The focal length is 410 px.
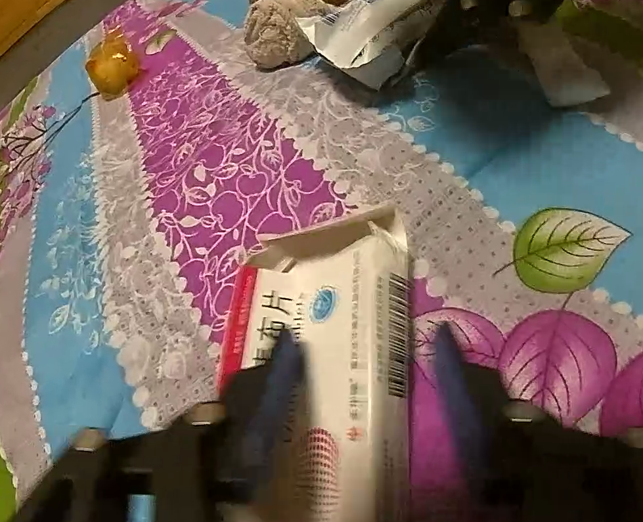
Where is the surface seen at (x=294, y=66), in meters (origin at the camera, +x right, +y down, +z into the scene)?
(-0.019, -0.121, 0.231)

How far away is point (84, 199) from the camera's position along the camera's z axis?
0.773 feet

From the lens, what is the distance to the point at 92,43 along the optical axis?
50.6 cm

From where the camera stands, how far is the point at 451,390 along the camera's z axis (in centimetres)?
9.4

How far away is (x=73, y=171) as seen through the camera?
270mm

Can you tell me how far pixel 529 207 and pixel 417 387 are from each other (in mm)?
78

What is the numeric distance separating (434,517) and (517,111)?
0.17 metres

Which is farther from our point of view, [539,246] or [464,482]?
[539,246]

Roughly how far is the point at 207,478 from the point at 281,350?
48 mm

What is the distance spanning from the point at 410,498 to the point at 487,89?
0.18 m

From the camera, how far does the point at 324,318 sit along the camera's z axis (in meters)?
0.12

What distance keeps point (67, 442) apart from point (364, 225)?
0.531ft

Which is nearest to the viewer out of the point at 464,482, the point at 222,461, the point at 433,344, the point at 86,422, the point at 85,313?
the point at 222,461

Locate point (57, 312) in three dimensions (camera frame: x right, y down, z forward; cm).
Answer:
(-14.6, 3.0, 18.6)

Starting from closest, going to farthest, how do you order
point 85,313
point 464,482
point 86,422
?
point 464,482 → point 86,422 → point 85,313

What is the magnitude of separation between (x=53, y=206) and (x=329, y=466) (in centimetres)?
27.6

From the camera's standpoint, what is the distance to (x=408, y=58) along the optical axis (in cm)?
17.7

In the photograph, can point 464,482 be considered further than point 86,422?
No

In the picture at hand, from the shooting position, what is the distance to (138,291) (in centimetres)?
17.0

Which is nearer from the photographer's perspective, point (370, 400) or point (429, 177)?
point (370, 400)

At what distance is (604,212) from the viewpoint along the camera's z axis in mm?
121

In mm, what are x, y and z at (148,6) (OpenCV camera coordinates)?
(-297, -405, 517)

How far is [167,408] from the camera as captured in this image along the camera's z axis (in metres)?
0.14
